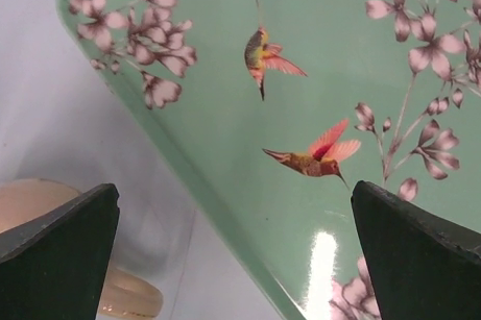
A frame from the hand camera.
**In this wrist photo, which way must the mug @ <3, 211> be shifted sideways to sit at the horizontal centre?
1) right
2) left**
1) right

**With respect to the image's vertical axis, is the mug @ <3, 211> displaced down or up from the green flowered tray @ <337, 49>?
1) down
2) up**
1) down

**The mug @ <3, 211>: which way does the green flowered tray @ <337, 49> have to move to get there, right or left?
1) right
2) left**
2) left

